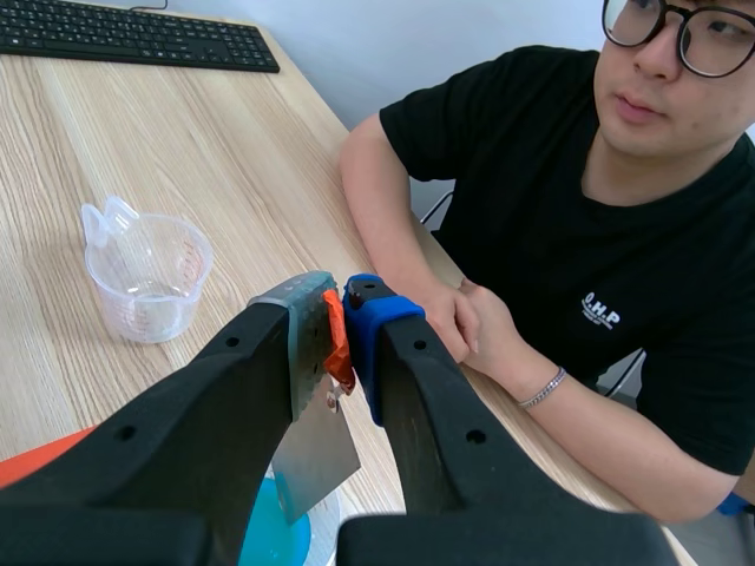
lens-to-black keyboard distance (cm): 60
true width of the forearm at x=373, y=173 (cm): 8
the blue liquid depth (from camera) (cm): 34
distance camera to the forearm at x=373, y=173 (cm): 60
